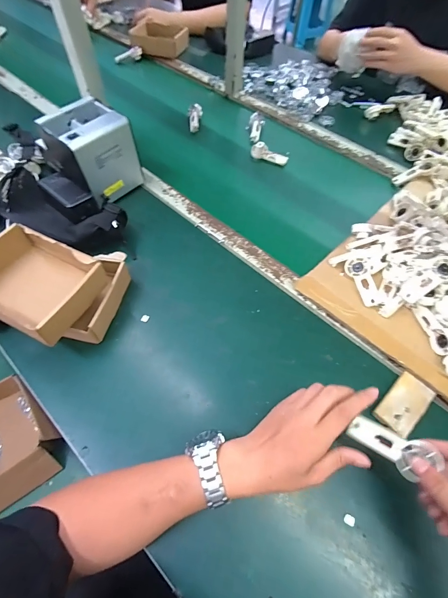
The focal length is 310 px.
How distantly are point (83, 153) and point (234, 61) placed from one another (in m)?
0.579

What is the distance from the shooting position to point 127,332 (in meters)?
0.510

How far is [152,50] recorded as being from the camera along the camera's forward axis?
3.483ft

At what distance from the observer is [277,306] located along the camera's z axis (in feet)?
1.736

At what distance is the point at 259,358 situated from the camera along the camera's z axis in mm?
504

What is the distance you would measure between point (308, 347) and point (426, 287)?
198mm

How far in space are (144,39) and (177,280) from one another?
1.012 m

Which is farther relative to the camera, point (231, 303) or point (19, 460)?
point (19, 460)

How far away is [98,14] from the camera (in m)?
1.208

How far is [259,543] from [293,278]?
1.283ft

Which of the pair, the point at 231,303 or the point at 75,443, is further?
the point at 231,303

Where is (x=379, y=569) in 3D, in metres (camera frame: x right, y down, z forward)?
(0.179, 0.311, 0.353)

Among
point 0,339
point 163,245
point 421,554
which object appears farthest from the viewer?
point 163,245

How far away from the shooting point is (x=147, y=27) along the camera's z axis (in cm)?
110.7

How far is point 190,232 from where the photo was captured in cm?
62.0

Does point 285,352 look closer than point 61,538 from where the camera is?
No

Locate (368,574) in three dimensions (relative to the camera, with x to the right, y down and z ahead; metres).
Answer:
(0.165, 0.315, 0.351)

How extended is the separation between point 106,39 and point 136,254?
1169 mm

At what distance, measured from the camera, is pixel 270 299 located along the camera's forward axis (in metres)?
0.536

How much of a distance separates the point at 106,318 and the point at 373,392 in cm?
39.1

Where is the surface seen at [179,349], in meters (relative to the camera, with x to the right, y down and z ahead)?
(-0.075, 0.084, 0.512)

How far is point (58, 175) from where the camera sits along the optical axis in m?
0.636

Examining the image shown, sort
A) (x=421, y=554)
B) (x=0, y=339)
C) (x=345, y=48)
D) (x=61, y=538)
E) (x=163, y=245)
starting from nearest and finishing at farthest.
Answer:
(x=61, y=538)
(x=421, y=554)
(x=0, y=339)
(x=163, y=245)
(x=345, y=48)
